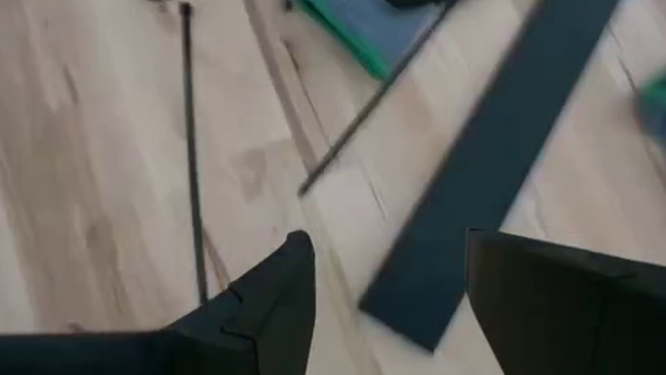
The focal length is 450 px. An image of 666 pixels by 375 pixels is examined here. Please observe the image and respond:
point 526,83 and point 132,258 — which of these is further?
point 526,83

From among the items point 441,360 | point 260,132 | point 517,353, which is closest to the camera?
point 517,353

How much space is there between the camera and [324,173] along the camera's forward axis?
0.276m

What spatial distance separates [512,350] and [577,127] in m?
0.251

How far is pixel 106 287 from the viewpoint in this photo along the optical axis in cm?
25.9

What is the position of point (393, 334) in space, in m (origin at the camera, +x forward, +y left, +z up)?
(0.258, -0.035, -0.084)

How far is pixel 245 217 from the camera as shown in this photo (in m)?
0.269

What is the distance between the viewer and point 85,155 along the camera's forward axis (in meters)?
0.273

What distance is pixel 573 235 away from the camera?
272 mm

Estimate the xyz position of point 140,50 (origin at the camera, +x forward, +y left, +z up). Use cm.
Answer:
(28.6, 12.4, 8.9)

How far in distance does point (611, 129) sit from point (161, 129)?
11.49 inches

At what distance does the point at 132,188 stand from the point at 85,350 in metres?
0.254

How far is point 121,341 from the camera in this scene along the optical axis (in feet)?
0.122

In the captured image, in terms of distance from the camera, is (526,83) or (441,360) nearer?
(441,360)

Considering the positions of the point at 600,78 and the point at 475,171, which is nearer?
the point at 475,171

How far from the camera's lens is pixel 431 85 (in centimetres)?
28.8

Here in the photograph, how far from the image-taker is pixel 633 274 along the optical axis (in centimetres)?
5.9

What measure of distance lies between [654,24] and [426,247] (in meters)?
0.235

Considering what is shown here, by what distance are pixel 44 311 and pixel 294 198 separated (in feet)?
0.503

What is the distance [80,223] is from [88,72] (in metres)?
0.096

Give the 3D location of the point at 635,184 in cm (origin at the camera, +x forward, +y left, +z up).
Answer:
(27.9, -19.6, 0.2)

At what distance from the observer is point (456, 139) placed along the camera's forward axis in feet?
0.918

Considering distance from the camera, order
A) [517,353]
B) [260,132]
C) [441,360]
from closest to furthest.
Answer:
[517,353] → [441,360] → [260,132]
